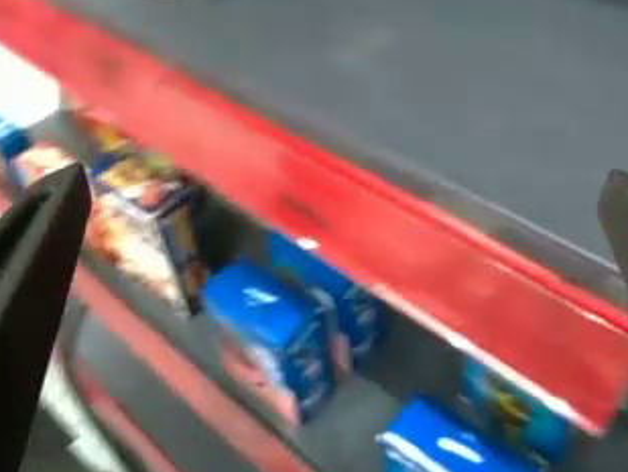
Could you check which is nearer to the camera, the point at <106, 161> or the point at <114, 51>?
The point at <114, 51>.
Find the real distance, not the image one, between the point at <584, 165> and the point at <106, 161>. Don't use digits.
Nineteen inches.
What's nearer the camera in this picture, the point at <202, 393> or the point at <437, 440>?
The point at <437, 440>.
